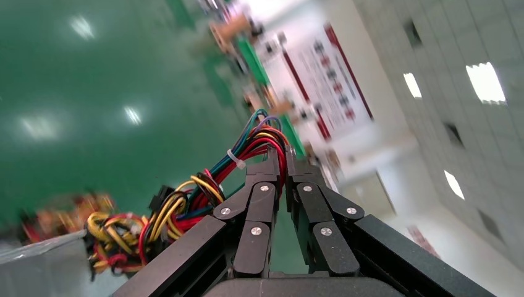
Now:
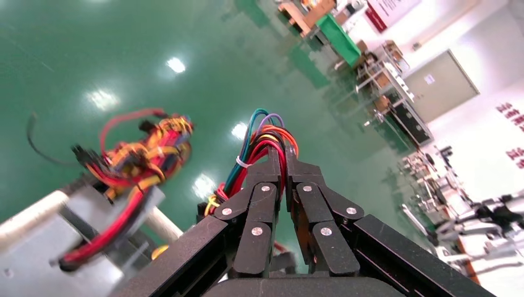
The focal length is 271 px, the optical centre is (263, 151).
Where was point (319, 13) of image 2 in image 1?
[279, 112]
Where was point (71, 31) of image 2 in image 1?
[45, 67]
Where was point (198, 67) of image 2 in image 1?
[154, 128]
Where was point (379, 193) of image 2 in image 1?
hidden
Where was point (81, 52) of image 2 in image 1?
[46, 87]
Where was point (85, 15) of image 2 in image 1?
[65, 57]
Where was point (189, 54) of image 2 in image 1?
[150, 115]
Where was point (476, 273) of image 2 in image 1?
out of view
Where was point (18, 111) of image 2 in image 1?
out of view
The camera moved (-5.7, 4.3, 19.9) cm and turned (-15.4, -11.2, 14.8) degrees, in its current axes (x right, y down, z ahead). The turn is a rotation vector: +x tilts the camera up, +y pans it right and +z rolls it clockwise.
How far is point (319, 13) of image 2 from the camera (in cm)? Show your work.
Match in image 1: (279, 112)
Lens distortion: small
With the camera's turn undone = (279, 112) rotated by (15.4, 11.2, -14.8) degrees = (315, 20)
Disparity in y = 20 − 13 = 7 px, too small to triangulate
Depth ≈ 456.3 cm
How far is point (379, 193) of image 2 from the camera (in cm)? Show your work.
Match in image 1: hidden, so can't triangulate
Depth ≈ 390.8 cm
